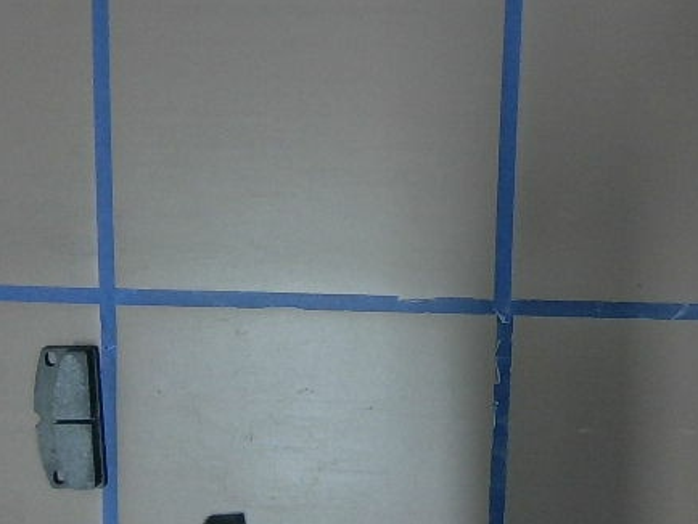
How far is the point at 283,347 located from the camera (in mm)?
455

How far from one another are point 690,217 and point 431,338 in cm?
16.7

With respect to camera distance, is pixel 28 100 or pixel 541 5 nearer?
pixel 541 5

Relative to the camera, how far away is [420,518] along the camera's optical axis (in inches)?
18.01

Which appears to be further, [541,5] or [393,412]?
[393,412]

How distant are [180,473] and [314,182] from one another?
7.81 inches

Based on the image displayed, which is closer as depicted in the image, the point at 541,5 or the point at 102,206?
the point at 541,5

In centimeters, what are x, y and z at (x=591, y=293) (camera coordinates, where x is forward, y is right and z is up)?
(42.9, 14.3, -1.9)

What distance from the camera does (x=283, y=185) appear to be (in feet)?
1.455

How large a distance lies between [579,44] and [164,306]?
28.9 cm

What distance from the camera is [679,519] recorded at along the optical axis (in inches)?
17.26

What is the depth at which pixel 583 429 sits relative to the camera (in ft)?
1.441

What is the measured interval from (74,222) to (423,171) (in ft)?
0.692

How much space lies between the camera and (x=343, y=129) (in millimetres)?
435

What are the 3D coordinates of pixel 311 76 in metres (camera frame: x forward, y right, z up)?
(0.434, -0.022, 0.108)

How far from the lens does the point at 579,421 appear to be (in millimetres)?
439

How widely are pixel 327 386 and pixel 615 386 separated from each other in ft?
0.568

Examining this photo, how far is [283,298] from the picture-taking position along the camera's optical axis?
0.451 meters

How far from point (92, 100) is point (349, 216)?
165 millimetres

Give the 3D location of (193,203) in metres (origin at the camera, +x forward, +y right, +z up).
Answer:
(0.451, -0.091, 0.035)

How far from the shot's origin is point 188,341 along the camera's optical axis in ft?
1.514
